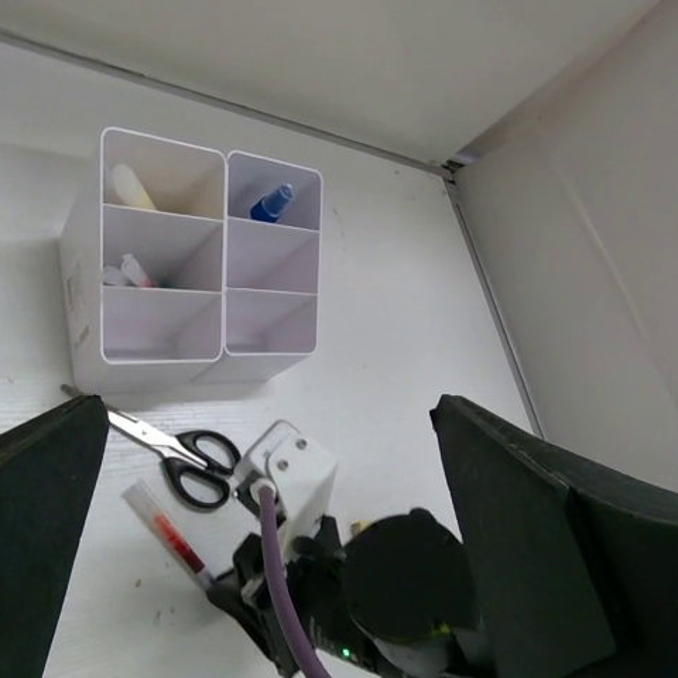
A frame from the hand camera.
Q1. In this image, is the scissors less than 200 millimetres from the tips of the fingers?
A1. No

Q2. In this image, is the blue-capped bottle less than 400 millimetres from the tips of the fingers?
A2. Yes

